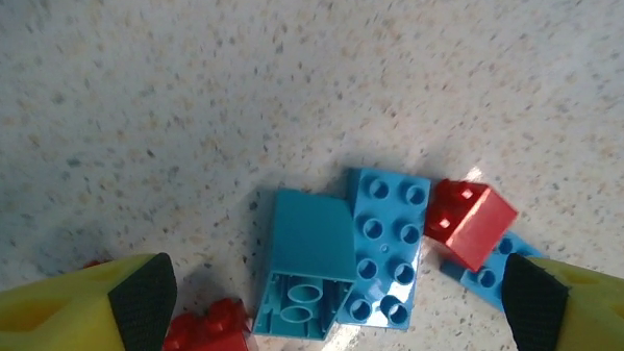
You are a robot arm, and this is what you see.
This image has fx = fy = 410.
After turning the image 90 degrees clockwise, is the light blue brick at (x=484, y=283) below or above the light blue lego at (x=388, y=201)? Below.
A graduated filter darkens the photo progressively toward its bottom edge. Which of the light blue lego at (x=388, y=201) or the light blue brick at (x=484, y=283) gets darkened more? The light blue brick.
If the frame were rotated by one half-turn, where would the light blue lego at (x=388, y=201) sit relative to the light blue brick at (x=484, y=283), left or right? Right.
